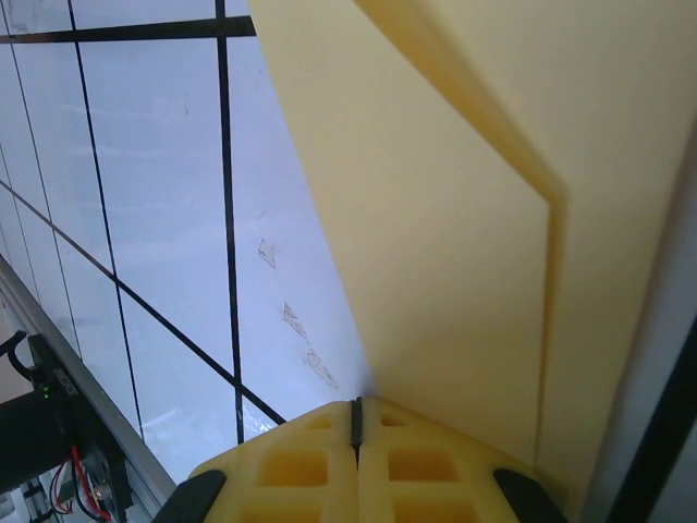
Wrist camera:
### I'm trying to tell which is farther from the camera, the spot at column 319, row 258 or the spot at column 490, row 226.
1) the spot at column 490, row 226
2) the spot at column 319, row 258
2)

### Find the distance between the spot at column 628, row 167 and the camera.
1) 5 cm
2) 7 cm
1)

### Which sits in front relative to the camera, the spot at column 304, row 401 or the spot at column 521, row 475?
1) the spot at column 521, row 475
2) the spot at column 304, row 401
1)

